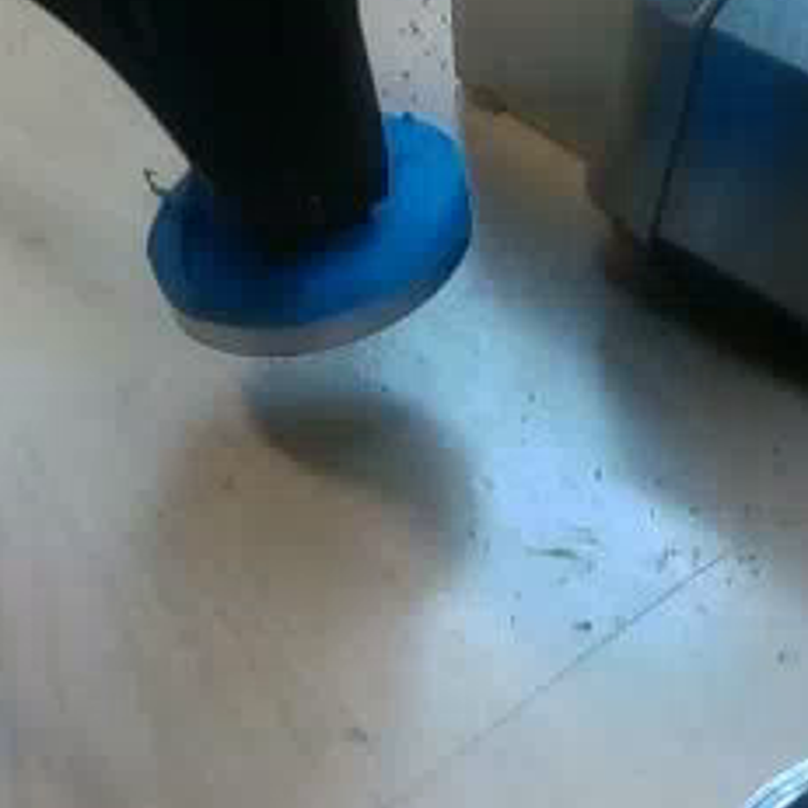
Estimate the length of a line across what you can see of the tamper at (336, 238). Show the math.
Actual size ≈ 4.9 cm
Edges: (160, 290), (469, 199)
Size in the image = √((469 − 160)² + (290 − 199)²) = 322 px
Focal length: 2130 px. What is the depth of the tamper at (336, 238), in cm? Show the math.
Depth = focal length × actual size / size in the image = 2130 × 4.9 / 322 = 32.4 cm
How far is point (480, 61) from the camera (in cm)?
41.1
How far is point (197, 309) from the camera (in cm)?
32.9
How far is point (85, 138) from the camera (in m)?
0.422
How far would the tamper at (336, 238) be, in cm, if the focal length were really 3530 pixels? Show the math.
Depth = focal length × actual size / size in the image = 3530 × 4.9 / 322 = 53.7 cm
